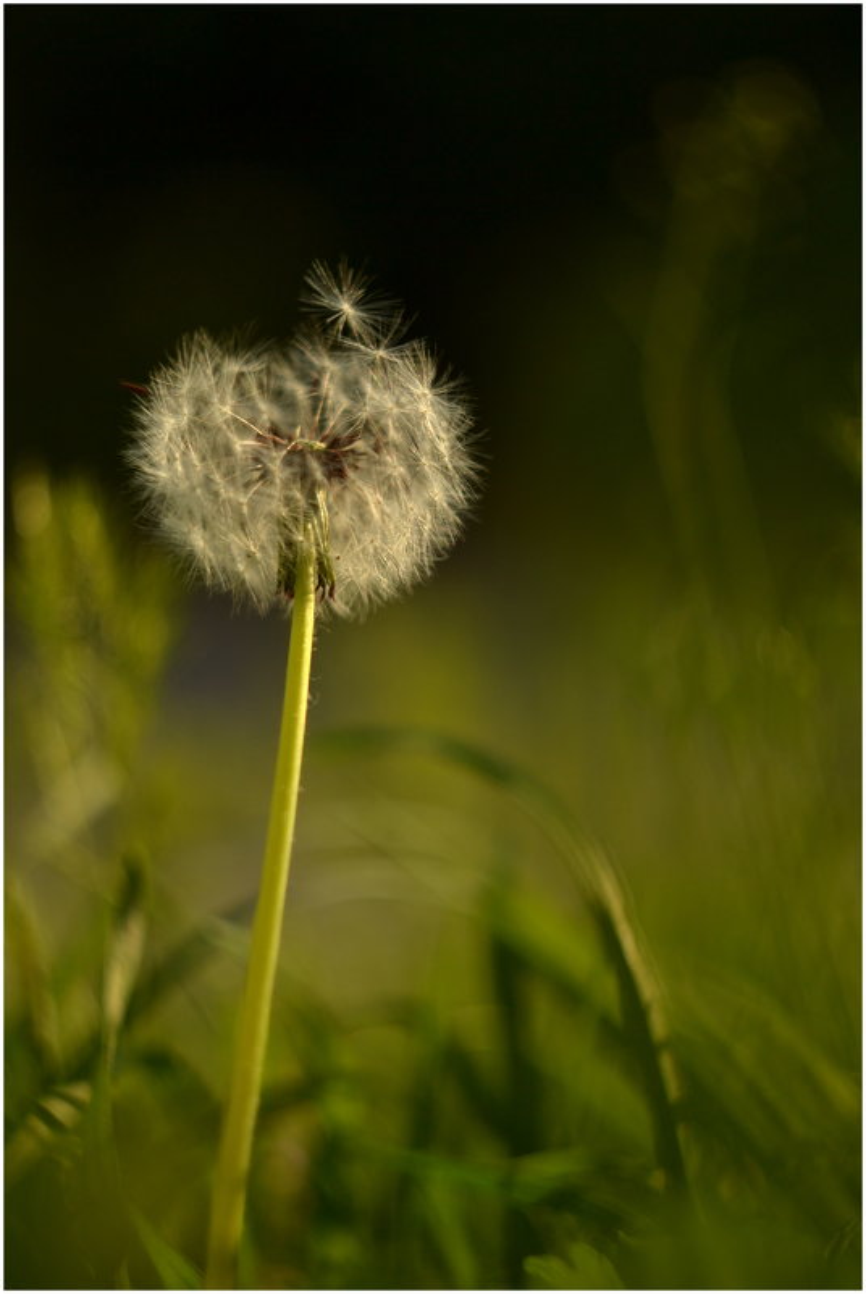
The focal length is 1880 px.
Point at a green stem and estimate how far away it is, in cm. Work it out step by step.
Pixel: (264, 947)
Opposite edges: (218, 1283), (309, 553)
Span in the image = √((309 − 218)² + (1283 − 553)²) = 736 px
True span ≈ 9.0 cm
Depth = focal length × true span / span in the image = 1880 × 9.0 / 736 = 23.0 cm
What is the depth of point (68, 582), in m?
0.328
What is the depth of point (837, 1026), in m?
0.324
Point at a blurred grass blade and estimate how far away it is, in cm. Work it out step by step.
Pixel: (593, 895)
Opposite edges: (428, 731), (684, 1189)
Span in the image = √((684 − 428)² + (1189 − 731)²) = 525 px
True span ≈ 7.5 cm
Depth = focal length × true span / span in the image = 1880 × 7.5 / 525 = 26.9 cm
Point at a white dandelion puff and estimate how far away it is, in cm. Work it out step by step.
Pixel: (307, 456)
Opposite edges: (136, 469), (469, 443)
Span in the image = √((469 − 136)² + (469 − 443)²) = 334 px
True span ≈ 4.6 cm
Depth = focal length × true span / span in the image = 1880 × 4.6 / 334 = 25.9 cm
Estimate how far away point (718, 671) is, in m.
0.349
